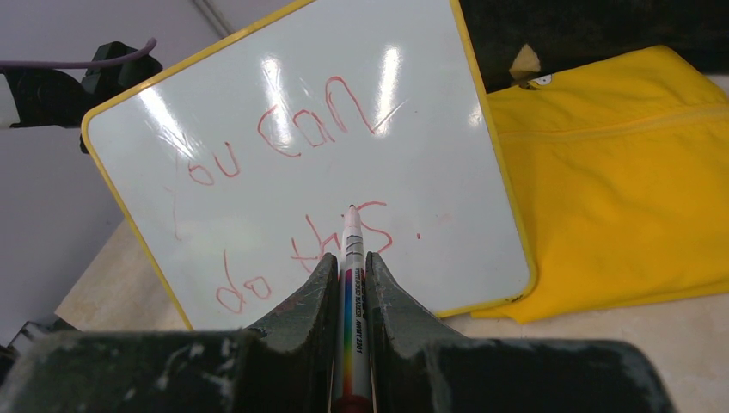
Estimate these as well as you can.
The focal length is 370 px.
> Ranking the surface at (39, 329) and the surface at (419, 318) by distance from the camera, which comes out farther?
surface at (39, 329)
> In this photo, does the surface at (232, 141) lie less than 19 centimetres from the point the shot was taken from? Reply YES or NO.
NO.
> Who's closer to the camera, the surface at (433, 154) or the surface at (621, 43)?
surface at (433, 154)
